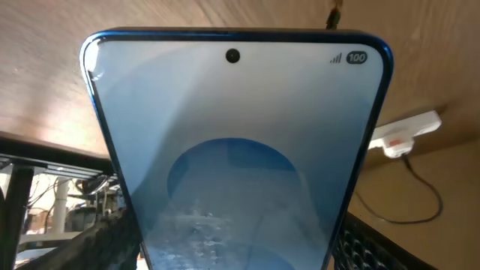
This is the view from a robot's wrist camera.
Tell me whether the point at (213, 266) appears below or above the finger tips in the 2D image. Below.
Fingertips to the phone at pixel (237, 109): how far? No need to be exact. 5 cm.
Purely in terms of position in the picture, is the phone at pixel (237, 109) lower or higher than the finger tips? Higher.
